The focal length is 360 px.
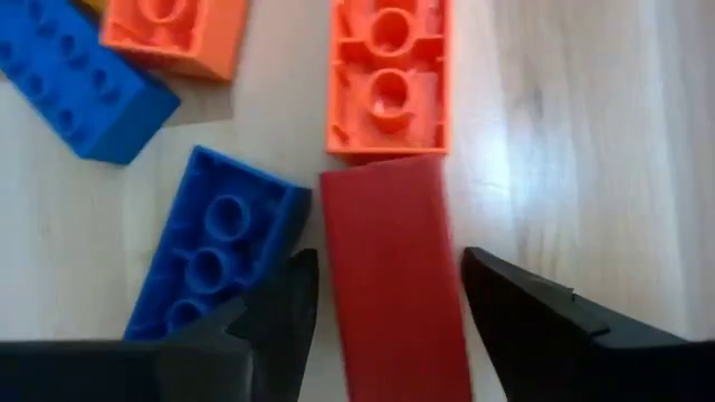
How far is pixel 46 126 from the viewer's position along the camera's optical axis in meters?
0.129

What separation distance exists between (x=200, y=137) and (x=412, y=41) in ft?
0.249

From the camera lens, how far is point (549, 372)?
0.068 metres

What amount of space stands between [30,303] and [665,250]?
0.208 meters

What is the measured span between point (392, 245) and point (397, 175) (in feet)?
0.050

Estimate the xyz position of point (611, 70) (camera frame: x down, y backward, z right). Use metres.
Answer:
(-0.037, -0.101, 0.070)

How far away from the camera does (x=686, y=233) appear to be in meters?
0.098

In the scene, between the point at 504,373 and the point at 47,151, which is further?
the point at 47,151

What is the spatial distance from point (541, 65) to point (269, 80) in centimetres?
8.2

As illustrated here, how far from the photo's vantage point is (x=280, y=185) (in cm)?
9.6

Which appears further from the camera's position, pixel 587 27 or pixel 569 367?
pixel 587 27

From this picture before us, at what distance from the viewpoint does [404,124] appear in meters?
0.089

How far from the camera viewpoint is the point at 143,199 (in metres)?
0.123

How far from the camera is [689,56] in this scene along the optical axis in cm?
9.8

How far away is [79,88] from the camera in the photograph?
10.5 cm

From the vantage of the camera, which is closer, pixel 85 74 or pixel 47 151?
pixel 85 74

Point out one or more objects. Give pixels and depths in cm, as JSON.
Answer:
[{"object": "red bar block", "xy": [390, 292], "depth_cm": 8.1}, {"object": "orange block", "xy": [389, 77], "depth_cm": 8.7}]

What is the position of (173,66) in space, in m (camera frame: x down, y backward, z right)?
(-0.043, -0.112, -0.059)
